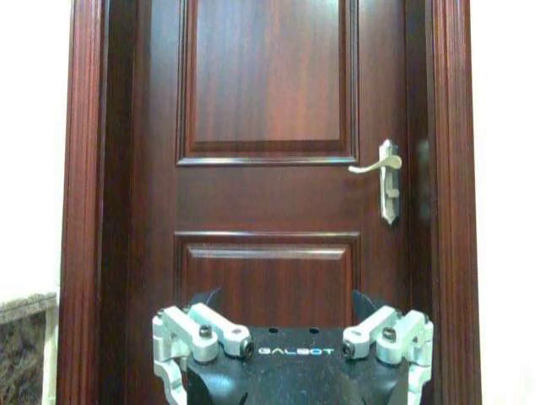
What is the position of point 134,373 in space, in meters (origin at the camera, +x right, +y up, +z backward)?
(-0.339, -0.303, -0.639)

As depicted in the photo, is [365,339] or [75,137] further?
[75,137]

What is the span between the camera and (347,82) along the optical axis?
0.65 meters

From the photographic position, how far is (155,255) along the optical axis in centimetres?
65.4

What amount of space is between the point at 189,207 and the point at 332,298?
377 mm

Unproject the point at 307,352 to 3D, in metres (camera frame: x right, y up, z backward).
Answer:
(0.014, -0.050, -0.122)

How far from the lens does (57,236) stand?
0.55 metres

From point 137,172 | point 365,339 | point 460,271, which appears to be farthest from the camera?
point 137,172

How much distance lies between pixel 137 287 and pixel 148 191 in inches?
6.96

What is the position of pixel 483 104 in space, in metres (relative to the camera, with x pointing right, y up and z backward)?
(0.410, 0.148, -0.534)

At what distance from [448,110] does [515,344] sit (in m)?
0.35

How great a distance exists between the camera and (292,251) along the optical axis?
2.092 ft

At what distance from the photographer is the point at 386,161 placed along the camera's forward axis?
592mm

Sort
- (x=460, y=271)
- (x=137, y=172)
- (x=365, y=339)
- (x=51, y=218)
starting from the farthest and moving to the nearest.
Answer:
1. (x=137, y=172)
2. (x=51, y=218)
3. (x=460, y=271)
4. (x=365, y=339)

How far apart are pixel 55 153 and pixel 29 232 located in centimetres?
13.2

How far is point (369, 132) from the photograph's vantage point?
640mm

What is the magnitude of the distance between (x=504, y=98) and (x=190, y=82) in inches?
26.93

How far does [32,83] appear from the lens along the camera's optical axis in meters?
0.59

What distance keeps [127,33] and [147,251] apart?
1.295 ft

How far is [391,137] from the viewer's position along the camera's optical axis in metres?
0.64

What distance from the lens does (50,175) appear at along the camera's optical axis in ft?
1.88

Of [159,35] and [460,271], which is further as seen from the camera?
[159,35]

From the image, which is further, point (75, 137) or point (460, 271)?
point (75, 137)
